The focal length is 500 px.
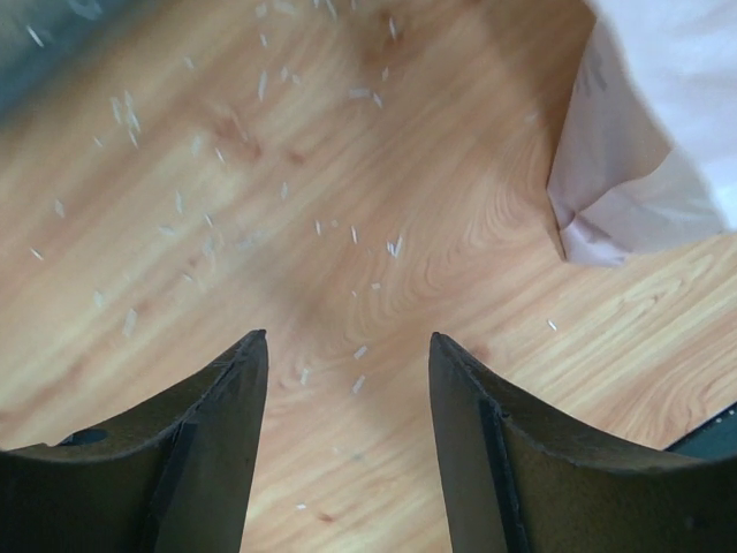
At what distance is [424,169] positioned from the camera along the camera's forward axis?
25.1 cm

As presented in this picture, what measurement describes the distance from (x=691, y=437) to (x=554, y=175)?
0.174m

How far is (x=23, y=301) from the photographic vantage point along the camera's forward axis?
0.858ft

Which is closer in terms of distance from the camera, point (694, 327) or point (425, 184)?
point (425, 184)

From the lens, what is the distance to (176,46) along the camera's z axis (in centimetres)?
23.6

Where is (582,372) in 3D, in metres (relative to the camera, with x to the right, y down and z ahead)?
(0.118, 0.053, 0.277)

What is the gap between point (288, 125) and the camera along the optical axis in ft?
0.804

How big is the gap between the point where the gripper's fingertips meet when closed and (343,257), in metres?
0.115

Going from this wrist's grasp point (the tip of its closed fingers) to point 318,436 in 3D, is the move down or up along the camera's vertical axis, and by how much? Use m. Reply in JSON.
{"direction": "down", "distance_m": 0.072}

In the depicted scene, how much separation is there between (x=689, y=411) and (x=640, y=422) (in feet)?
0.090

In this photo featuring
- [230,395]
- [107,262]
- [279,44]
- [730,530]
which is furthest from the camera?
[107,262]

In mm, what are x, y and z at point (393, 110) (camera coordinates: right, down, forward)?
(12, -81, 245)

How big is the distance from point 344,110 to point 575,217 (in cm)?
12.3

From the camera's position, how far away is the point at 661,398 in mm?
282

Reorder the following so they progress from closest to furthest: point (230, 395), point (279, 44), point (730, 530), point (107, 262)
1. point (730, 530)
2. point (230, 395)
3. point (279, 44)
4. point (107, 262)

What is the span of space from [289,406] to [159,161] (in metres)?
0.147

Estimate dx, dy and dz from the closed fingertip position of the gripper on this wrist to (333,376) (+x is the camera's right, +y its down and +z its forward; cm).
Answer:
(-1.3, 3.6, 12.5)

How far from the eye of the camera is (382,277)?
0.263 m

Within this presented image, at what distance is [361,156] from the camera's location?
0.249 m

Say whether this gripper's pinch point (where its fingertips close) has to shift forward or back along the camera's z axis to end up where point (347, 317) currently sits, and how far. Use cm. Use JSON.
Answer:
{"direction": "forward", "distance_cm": 11.8}

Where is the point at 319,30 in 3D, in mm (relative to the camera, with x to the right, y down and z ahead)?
(-23, -117, 236)

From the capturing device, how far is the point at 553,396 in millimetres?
280

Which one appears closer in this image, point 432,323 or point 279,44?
point 279,44

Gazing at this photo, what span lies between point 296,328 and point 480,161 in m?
0.129

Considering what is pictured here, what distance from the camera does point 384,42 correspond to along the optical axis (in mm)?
238

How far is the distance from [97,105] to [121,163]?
1.16 inches

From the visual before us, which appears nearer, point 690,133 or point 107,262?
point 690,133
